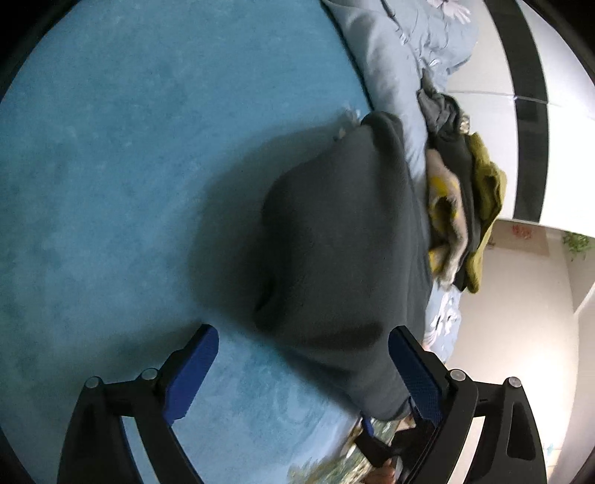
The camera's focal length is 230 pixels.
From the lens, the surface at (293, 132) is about 15 centimetres away.
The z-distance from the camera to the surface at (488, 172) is 27 centimetres.
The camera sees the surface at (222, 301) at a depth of 13 centimetres.
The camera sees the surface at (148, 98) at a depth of 7 centimetres.
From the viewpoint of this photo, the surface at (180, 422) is 10 centimetres away.
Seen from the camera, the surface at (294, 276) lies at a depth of 10 centimetres.
